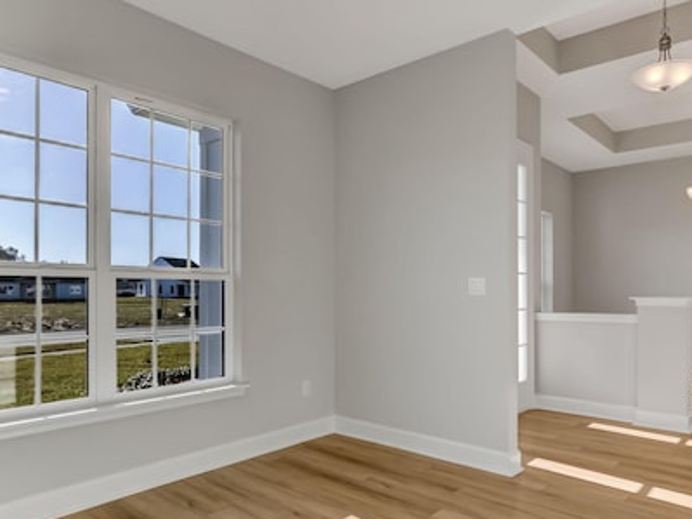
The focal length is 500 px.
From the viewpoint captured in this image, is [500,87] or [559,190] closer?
[500,87]

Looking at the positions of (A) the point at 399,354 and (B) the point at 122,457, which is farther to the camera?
(A) the point at 399,354

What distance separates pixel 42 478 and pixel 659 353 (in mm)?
4622

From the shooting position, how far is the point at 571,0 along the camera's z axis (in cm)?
311

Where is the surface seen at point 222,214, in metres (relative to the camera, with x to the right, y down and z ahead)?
(-0.86, -0.31, 3.52)

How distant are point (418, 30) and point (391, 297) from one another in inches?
73.3

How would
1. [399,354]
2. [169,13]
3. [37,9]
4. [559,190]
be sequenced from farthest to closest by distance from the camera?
[559,190] > [399,354] > [169,13] > [37,9]

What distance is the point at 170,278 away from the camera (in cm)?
319

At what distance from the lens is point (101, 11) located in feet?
9.51

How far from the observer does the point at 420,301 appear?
3739 millimetres

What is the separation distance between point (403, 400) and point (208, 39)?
2.90m

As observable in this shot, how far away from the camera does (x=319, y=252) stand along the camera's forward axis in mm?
4173

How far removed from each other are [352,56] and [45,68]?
6.58 feet

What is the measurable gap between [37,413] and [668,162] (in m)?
8.25

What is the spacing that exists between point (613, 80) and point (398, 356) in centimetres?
311

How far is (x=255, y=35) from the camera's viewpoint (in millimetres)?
3420

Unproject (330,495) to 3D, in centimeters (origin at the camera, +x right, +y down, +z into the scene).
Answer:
(-9, 137, 285)

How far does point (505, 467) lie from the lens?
322 centimetres

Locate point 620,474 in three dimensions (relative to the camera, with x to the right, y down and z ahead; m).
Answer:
(1.76, 1.39, 3.22)

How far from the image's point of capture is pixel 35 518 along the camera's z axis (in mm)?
2427

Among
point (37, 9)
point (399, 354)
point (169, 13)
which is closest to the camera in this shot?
point (37, 9)

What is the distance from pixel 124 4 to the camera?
3.00 meters

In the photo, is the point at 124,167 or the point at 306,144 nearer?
the point at 124,167
